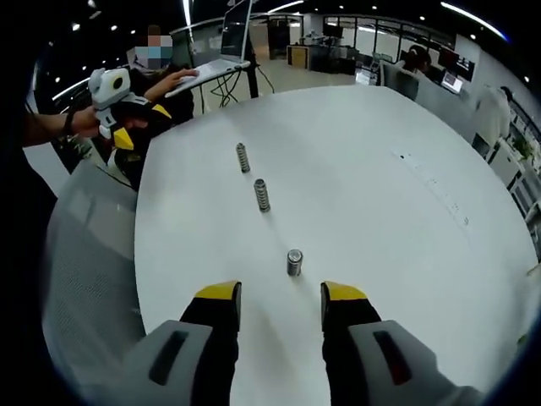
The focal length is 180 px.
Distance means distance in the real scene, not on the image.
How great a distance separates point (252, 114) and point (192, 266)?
1.438 feet

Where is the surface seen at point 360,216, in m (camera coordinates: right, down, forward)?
(0.126, 0.015, 0.252)

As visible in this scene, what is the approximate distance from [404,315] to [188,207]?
14.69 inches

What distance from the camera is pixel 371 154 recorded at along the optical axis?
339mm

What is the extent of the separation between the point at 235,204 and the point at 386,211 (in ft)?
0.813

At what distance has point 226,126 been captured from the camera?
444mm

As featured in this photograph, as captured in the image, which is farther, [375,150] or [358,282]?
[375,150]

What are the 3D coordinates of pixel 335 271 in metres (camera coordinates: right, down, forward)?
(0.073, 0.082, 0.208)

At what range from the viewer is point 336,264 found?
0.702 ft

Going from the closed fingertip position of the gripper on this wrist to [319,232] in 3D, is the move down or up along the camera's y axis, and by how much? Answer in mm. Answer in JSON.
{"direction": "up", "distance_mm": 26}

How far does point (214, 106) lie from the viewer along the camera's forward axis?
224.5 cm

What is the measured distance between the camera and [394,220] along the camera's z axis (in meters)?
0.244

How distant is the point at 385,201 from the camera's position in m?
0.265

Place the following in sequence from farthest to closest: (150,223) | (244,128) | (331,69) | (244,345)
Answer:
1. (331,69)
2. (244,128)
3. (150,223)
4. (244,345)

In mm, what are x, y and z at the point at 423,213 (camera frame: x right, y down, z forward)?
(265, 12, 244)

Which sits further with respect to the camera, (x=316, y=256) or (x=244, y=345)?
(x=316, y=256)

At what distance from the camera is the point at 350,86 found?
0.653 m

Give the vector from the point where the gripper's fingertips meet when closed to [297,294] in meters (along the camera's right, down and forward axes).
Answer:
(0.019, 0.044, 0.070)

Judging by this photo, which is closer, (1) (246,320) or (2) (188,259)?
(1) (246,320)

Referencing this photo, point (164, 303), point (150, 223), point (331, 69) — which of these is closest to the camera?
point (164, 303)

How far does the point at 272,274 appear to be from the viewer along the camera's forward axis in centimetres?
21.3

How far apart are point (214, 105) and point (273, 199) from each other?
267.4 cm

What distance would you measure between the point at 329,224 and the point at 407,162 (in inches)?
10.58

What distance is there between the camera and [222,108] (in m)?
0.532

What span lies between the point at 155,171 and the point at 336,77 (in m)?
4.506

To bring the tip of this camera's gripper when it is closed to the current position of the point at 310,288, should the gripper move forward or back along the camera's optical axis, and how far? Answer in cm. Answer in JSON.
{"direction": "forward", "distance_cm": 7.3}

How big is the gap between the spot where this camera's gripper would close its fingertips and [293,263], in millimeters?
49
